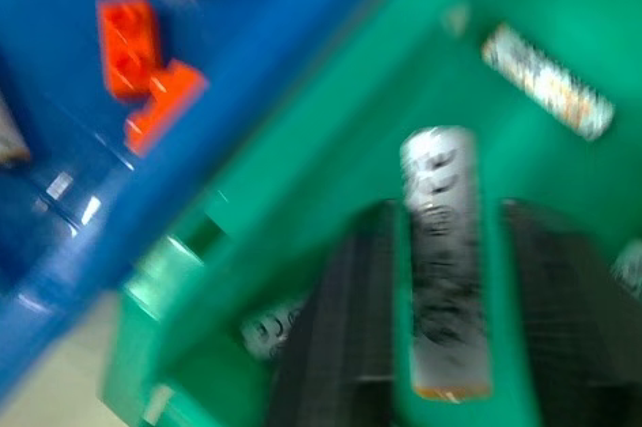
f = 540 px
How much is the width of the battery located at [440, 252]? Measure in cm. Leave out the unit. 1.3
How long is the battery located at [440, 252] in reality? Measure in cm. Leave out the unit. 5.0
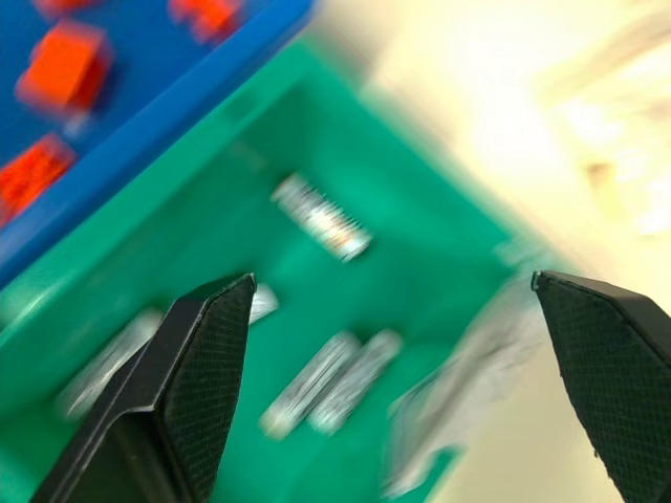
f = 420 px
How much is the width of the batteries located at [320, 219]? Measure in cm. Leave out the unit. 2.0
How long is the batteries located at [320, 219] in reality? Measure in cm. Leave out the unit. 5.3
